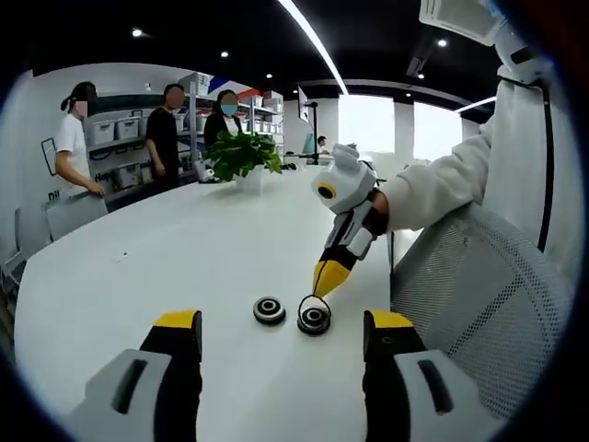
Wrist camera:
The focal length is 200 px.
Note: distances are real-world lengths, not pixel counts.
need distance the spot at pixel (363, 86) to the spot at pixel (271, 105) Answer: around 2.58 meters
does the spot at pixel (428, 172) sit closer to the lens than the spot at pixel (271, 105) does Answer: yes
how far between the spot at pixel (364, 129) and the spot at pixel (440, 126) Answer: around 2.37 meters
When you look at this photo, can you tell me which of the two, the spot at pixel (413, 148) or the spot at pixel (346, 338), is positioned farther away from the camera that took it? Answer: the spot at pixel (413, 148)
Is the camera more than 9 meters away from the spot at pixel (364, 129)? Answer: no
How far into the scene is the spot at pixel (440, 126), counting from the camera? Answer: around 3.74 meters
What's the distance to the spot at pixel (363, 86) from the camera position? Answer: around 3.97 meters
